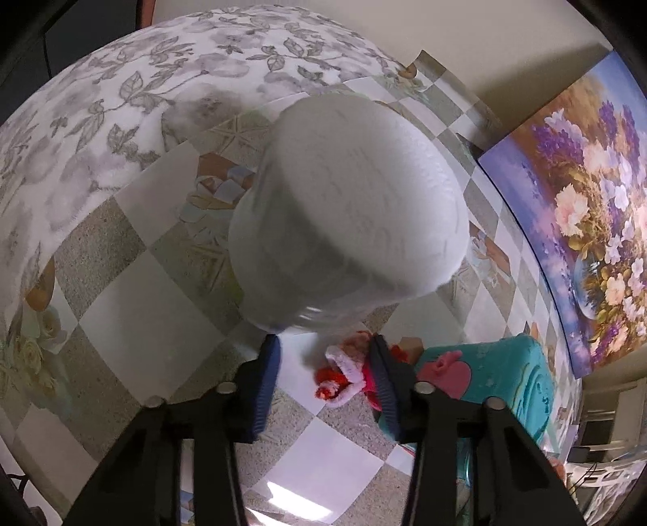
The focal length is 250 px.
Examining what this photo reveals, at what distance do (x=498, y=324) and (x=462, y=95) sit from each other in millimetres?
332

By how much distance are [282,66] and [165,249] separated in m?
0.221

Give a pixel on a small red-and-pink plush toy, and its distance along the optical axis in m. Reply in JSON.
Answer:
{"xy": [344, 374], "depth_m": 0.118}

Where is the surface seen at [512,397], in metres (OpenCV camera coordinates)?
(0.079, 0.050, 0.072)

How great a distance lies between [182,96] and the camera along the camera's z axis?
0.452 ft

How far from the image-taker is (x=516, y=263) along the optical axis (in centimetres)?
25.3

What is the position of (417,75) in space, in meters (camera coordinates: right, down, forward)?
(0.149, -0.317, 0.271)

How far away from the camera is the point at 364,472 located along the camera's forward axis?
124 millimetres

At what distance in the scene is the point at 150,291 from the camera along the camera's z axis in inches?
4.22

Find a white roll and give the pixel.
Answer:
[356, 211]

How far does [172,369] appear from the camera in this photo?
10.3cm

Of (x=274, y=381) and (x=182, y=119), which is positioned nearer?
(x=274, y=381)

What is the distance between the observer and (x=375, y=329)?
15.1 centimetres

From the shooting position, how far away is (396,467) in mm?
133

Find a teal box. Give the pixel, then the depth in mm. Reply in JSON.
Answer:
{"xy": [505, 380], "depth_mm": 78}

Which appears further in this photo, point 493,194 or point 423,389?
point 493,194

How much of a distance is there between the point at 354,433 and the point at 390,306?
8.5 cm

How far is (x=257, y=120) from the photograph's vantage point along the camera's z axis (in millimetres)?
157

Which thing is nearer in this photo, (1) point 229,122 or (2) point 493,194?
(1) point 229,122

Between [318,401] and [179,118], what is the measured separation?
21.5 cm

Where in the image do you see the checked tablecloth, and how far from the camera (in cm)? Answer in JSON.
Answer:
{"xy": [134, 319], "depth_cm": 10.0}
